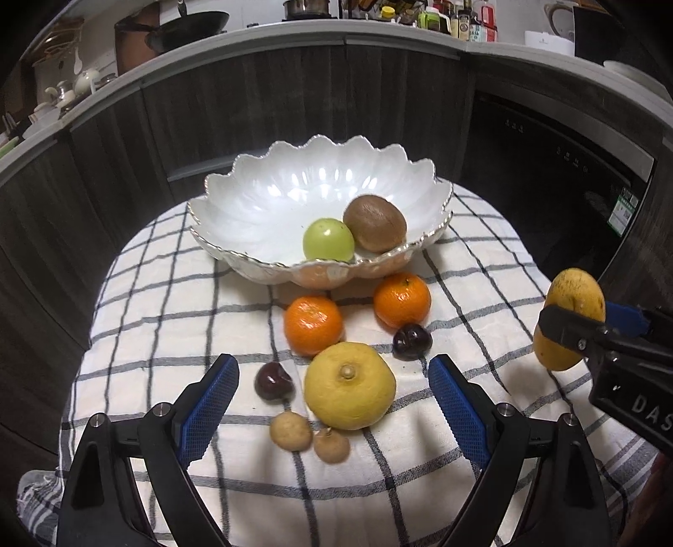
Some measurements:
How far from the camera would you say pixel x=345, y=432 is?
[a] 17.8 inches
[b] 6.1 inches
[c] 10.4 inches
Answer: [b] 6.1 inches
In this photo, does pixel x=282, y=429 lie less than 10 inches from the point the shot was taken from?
[a] No
[b] Yes
Answer: [b] Yes
What distance is pixel x=246, y=300 from the camera at?
[a] 5.8 inches
[b] 14.9 inches
[c] 9.3 inches
Answer: [c] 9.3 inches
What's the 3D distance pixel x=282, y=429 to pixel x=507, y=382?
[a] 10.2 inches
[b] 4.8 inches
[c] 3.3 inches
[d] 7.0 inches
Answer: [d] 7.0 inches
is pixel x=234, y=439 behind pixel x=368, y=123 depth-wise
[a] Yes
[b] No
Answer: [b] No
Is pixel x=459, y=474 set back farther from the camera than pixel x=507, y=382?
[a] Yes
[b] No
Answer: [b] No
